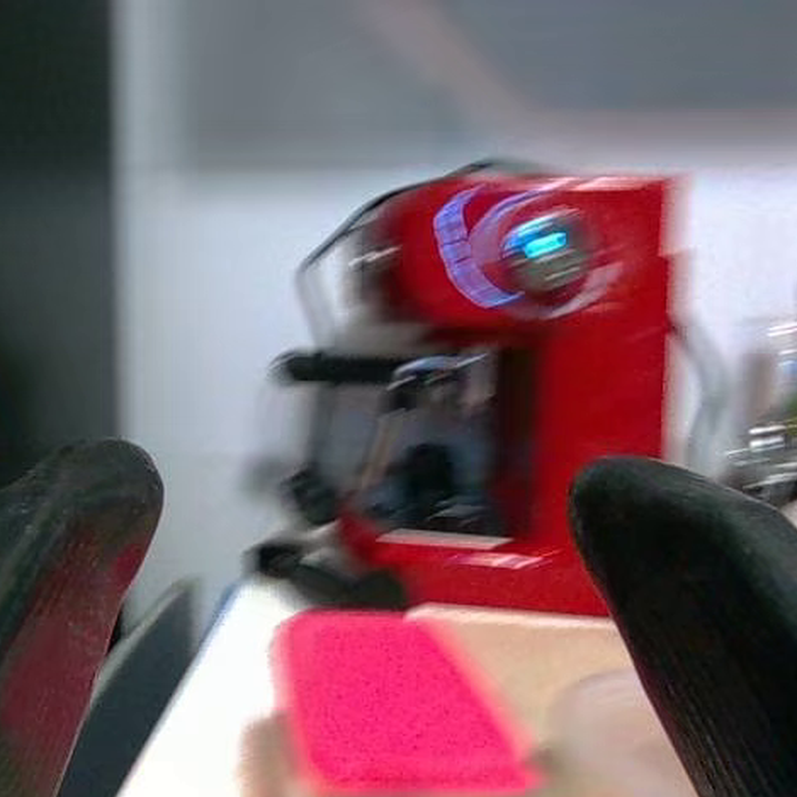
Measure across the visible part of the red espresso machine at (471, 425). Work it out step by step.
True span ~ 27.9 cm
Edges: (461, 601), (486, 172)
Span in the image = sqrt((486 - 461)**2 + (601 - 172)**2) = 430 px
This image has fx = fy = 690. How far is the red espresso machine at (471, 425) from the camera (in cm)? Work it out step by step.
Distance from the camera = focal length * true span / span in the image = 690 * 27.9 / 430 = 44.8 cm
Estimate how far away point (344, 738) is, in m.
0.196
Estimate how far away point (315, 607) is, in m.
0.439
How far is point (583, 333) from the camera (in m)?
0.443
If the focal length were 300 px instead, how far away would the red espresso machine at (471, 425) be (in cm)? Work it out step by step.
Distance from the camera = focal length * true span / span in the image = 300 * 27.9 / 430 = 19.5 cm
